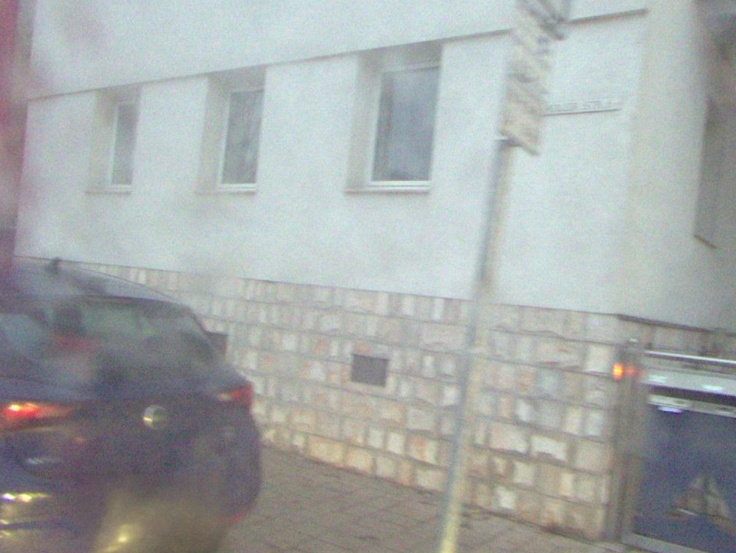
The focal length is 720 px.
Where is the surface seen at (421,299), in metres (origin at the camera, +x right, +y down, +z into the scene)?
(0.43, 0.18, 5.66)

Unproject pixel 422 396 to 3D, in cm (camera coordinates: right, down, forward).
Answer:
(43, 90, 558)

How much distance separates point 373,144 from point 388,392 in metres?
2.11

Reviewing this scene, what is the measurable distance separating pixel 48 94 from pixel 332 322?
5378mm

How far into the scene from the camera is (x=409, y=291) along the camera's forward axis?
5743mm

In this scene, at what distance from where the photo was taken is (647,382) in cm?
477

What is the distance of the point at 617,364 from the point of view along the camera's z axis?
4.73 m

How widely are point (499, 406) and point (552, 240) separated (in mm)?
1207

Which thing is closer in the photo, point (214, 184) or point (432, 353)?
point (432, 353)

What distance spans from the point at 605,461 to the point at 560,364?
689mm

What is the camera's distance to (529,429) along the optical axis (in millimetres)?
5020

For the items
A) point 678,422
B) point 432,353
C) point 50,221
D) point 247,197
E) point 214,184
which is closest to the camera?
point 678,422

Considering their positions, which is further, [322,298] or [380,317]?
[322,298]

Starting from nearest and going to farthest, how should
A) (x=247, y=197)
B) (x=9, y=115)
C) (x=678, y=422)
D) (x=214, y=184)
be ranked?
(x=678, y=422) < (x=247, y=197) < (x=214, y=184) < (x=9, y=115)

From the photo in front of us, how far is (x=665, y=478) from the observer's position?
4568mm

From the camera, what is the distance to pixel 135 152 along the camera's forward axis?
906 centimetres

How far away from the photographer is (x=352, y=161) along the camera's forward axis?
6.28m

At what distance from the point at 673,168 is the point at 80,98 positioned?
6.81m

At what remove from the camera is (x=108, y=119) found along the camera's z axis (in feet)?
28.9

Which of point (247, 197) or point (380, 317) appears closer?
point (380, 317)

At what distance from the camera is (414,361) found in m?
5.65

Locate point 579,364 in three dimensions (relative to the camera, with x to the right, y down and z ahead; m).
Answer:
(1.45, 0.58, 4.86)

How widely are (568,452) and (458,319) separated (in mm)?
1261
